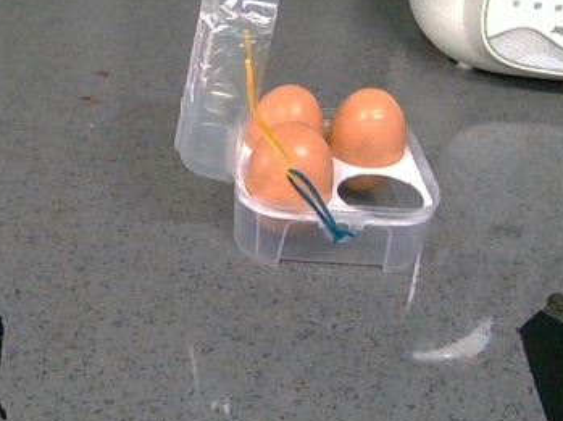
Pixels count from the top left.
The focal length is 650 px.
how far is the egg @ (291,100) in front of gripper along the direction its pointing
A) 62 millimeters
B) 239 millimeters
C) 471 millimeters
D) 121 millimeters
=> B) 239 millimeters
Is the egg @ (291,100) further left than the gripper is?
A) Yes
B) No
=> B) No
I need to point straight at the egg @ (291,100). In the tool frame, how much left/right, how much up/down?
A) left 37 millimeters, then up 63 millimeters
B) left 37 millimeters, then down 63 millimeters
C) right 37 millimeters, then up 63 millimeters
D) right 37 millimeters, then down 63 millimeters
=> D) right 37 millimeters, then down 63 millimeters
